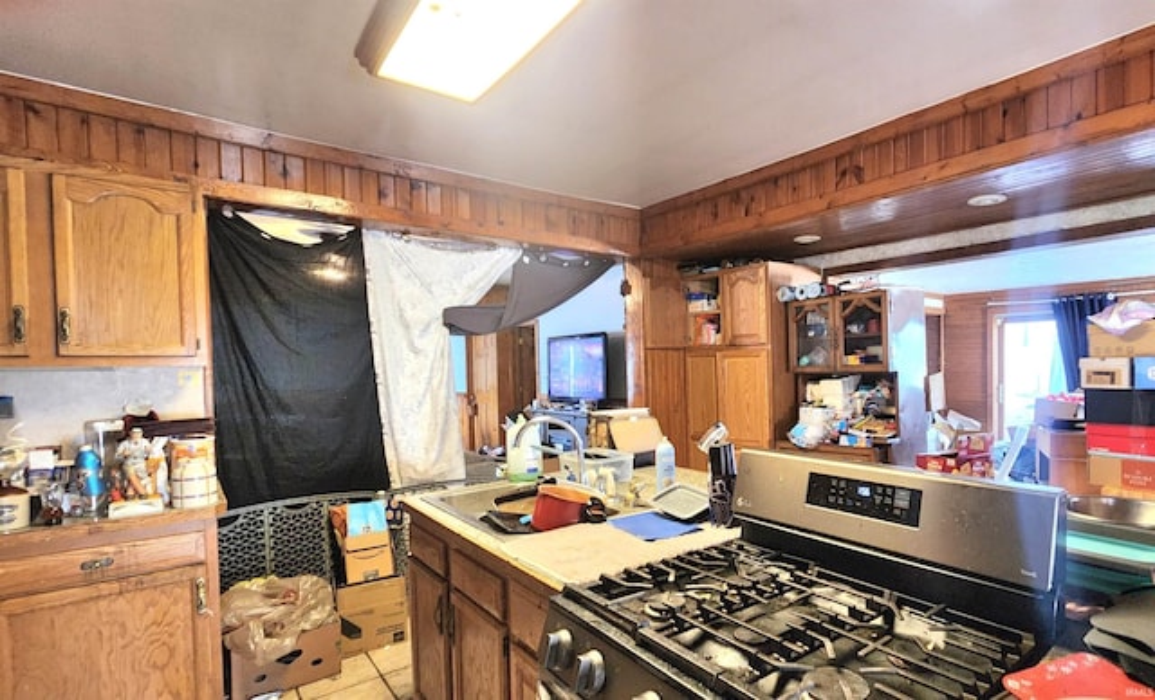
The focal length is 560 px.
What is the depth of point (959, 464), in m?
2.060
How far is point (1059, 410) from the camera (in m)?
4.379
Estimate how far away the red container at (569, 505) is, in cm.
177.9
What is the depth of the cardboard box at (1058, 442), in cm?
322.3
